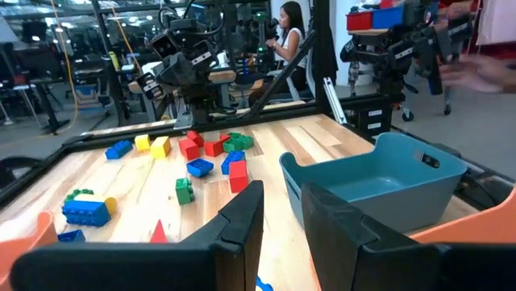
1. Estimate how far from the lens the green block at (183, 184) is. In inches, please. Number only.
14.8
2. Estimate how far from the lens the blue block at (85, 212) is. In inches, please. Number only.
13.6
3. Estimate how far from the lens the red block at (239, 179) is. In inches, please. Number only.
15.3
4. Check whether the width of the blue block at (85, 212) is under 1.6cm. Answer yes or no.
no
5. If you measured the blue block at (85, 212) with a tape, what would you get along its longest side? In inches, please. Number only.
2.5
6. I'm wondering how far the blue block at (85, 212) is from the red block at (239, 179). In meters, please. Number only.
0.212
